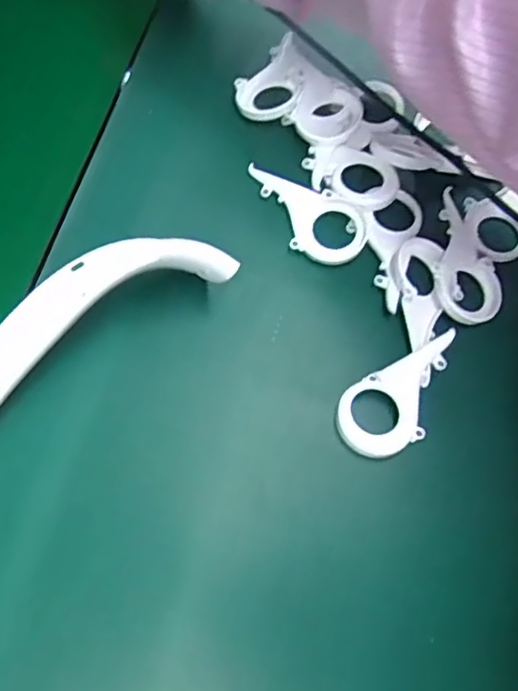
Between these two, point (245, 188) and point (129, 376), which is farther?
point (245, 188)

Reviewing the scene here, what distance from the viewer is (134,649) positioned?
0.407 m

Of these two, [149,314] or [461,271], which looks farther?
[461,271]

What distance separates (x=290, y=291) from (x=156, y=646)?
269 mm

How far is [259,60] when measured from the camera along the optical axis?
18.78 inches

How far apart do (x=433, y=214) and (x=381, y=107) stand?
0.293 ft

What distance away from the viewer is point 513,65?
0.951 feet

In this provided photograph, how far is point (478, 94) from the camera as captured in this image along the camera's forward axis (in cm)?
30.3

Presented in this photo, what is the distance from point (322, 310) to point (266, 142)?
0.434 ft

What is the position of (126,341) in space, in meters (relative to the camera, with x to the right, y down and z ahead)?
(-0.082, -0.001, 0.359)

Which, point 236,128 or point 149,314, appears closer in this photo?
point 149,314

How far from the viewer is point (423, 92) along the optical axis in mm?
343

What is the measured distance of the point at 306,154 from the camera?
16.74 inches

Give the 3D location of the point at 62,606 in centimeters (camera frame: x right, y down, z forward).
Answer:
(-13.8, 18.3, 39.3)

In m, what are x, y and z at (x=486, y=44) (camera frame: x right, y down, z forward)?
(0.102, -0.137, 0.295)

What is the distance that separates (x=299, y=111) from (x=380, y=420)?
8.99 inches

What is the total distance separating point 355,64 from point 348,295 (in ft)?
0.532

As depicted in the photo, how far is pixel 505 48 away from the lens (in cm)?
29.0

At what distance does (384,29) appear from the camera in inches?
13.18

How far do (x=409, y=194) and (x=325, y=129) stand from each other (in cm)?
7.5

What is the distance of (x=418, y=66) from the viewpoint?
33.7 centimetres
